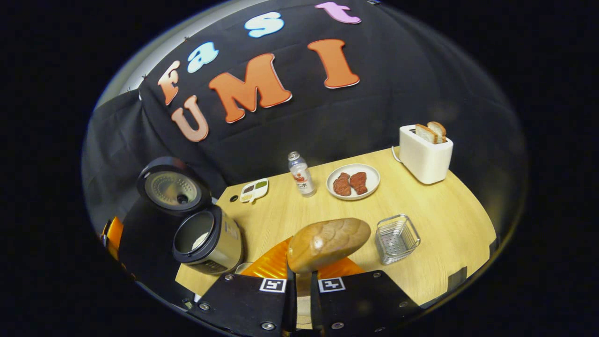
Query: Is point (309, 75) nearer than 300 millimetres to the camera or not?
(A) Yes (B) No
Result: (B) No
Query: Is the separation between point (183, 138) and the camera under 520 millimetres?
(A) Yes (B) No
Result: (B) No
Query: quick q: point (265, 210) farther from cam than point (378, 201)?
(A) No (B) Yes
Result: (B) Yes
